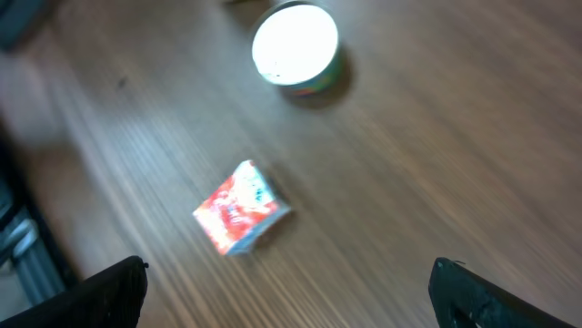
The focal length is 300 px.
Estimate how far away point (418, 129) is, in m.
0.244
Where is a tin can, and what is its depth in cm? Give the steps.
Pixel: (296, 41)
Opposite edges: (252, 51), (339, 45)
Size in pixels = √((339 − 252)² + (51 − 45)²) = 87 px
True size ≈ 7.7 cm
Depth = focal length × true size ÷ size in pixels = 300 × 7.7 ÷ 87 = 26.6 cm
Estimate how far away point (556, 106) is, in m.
0.217
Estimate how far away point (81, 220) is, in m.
0.350
